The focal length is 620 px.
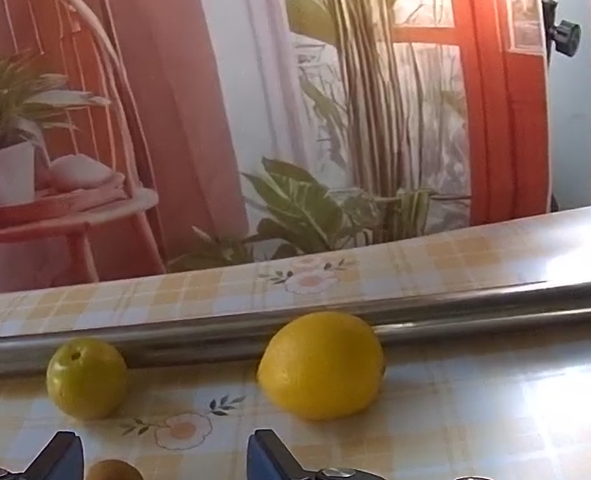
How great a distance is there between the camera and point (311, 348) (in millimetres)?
295

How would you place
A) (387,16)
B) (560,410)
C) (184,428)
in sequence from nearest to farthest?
1. (560,410)
2. (184,428)
3. (387,16)

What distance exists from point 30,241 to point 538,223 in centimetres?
65.2

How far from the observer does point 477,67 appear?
0.679 meters

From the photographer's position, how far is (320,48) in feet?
2.255

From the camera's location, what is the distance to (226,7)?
671 mm

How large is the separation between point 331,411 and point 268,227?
510mm

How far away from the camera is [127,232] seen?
804 millimetres

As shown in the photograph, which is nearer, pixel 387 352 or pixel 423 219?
pixel 387 352

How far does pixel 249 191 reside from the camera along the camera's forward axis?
777mm

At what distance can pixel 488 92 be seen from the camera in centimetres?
68.8

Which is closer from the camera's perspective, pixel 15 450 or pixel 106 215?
pixel 15 450

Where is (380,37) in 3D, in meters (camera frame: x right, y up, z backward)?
(0.102, 0.226, -0.674)

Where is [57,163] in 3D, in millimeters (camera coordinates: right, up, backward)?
(-305, 103, -763)

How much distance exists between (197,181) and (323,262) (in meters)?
0.341

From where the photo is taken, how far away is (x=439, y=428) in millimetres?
297

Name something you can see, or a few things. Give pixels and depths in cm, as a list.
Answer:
- lemon (323, 364): 29.0 cm
- long metal pole (485, 312): 34.8 cm
- green apple (87, 377): 31.9 cm
- checked tablecloth (568, 467): 25.9 cm

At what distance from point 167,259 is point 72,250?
134mm
